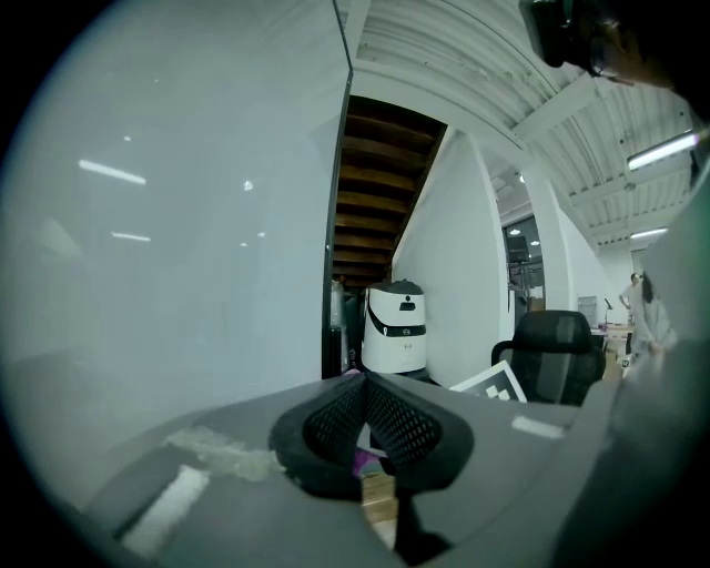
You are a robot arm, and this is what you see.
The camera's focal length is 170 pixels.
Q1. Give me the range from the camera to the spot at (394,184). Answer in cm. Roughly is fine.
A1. Along the camera's viewing axis, the spot at (394,184) is 153 cm out.

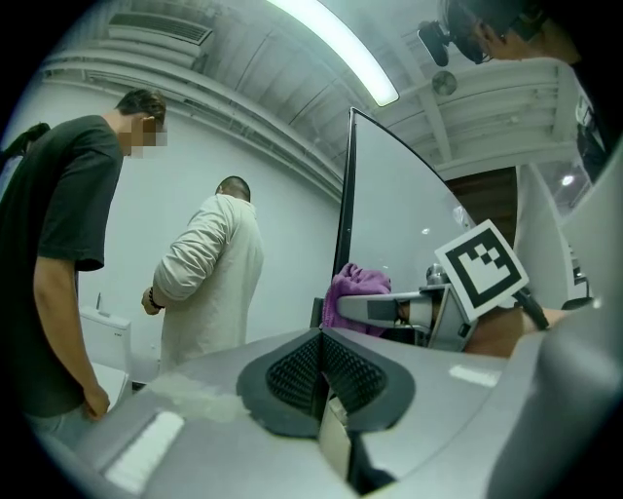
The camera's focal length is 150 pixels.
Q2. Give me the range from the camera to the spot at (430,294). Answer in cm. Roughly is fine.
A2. Along the camera's viewing axis, the spot at (430,294) is 11 cm out.

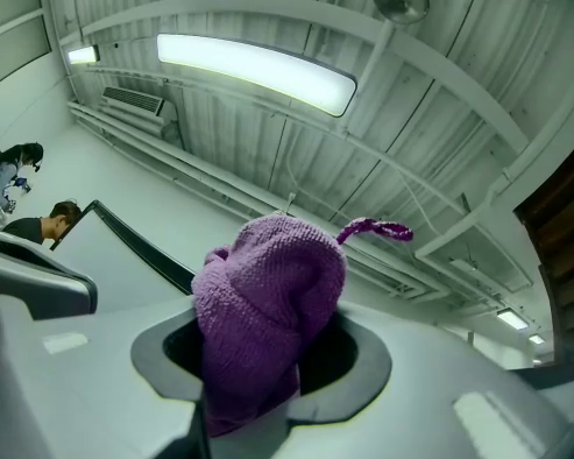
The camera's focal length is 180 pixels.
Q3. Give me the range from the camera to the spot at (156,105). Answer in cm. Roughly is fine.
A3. Along the camera's viewing axis, the spot at (156,105) is 111 cm out.

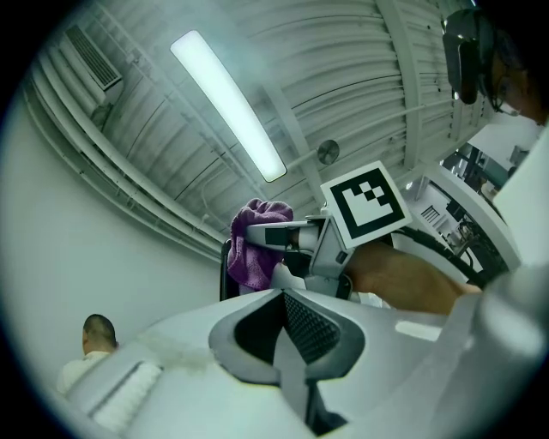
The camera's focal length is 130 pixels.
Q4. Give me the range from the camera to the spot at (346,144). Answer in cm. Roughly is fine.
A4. Along the camera's viewing axis, the spot at (346,144) is 125 cm out.

